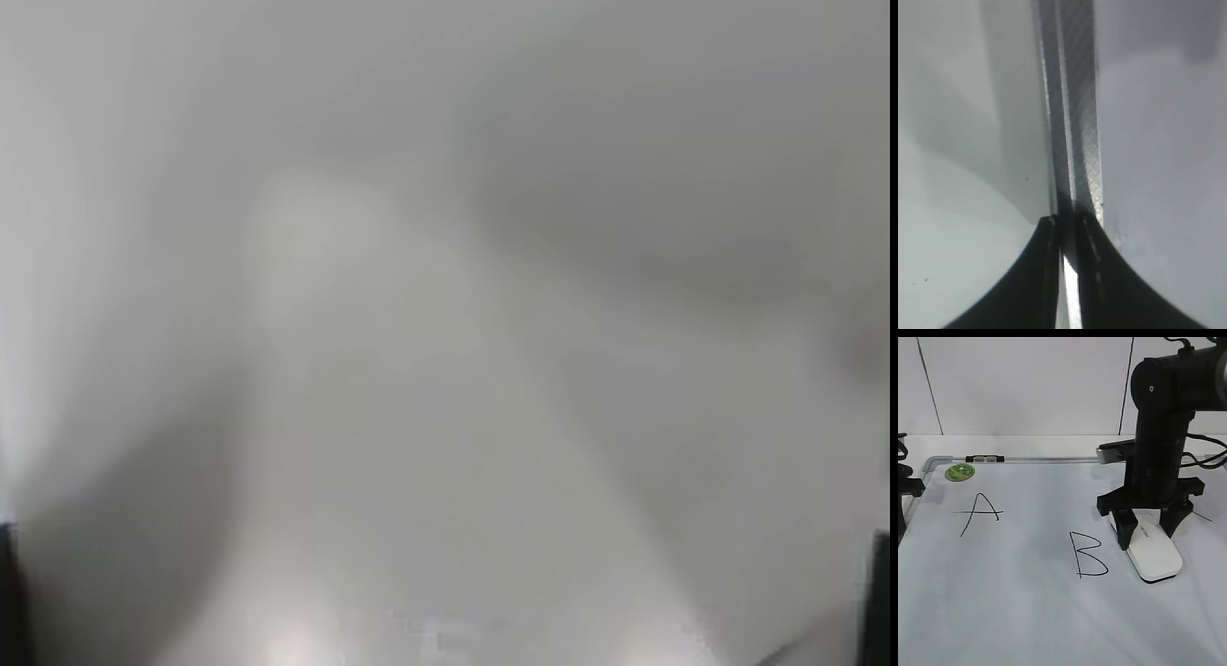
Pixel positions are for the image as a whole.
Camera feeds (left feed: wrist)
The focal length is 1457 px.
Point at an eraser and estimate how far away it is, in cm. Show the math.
Pixel: (447, 248)
Edges: (4, 431), (885, 431)
Span in pixels = 885 − 4 = 881 px
Real span ≈ 6.3 cm
Distance from the camera = focal length × real span ÷ span in pixels = 1457 × 6.3 ÷ 881 = 10.4 cm
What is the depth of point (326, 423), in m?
0.099
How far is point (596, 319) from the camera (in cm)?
9.7
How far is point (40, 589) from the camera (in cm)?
10.6
